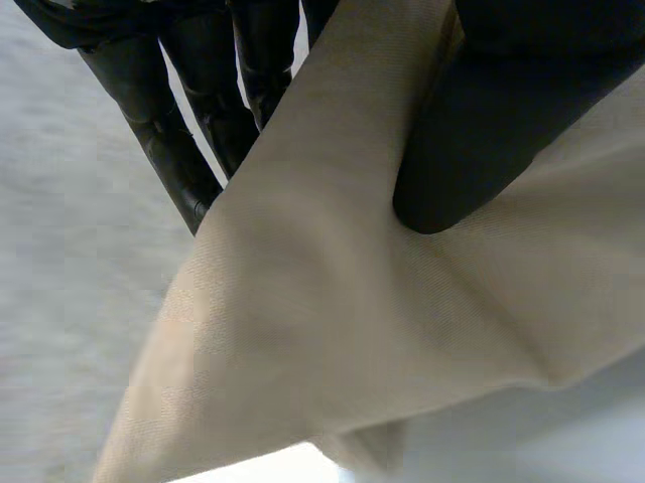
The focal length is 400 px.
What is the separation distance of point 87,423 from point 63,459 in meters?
0.041

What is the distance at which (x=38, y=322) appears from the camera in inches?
17.95

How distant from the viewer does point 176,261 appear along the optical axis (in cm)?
55.5

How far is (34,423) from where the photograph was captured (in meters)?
0.437

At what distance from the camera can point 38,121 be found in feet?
1.620

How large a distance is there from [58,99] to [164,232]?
216 mm

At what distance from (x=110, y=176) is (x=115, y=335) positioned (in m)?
0.210

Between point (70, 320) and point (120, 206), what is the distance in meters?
0.156

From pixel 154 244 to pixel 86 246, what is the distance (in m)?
0.082

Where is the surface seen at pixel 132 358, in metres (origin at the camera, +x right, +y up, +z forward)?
(-0.243, -0.145, 0.501)

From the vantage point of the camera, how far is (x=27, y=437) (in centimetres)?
43.2

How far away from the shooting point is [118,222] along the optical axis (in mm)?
522

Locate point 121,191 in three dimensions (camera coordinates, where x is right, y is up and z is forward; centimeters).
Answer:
(-27.2, 7.2, 53.1)

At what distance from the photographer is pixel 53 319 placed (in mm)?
464

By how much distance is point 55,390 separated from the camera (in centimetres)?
45.3

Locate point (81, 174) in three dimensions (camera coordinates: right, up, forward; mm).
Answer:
(-314, 91, 509)

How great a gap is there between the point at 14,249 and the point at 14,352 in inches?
4.66

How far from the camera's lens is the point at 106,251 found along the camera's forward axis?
508mm
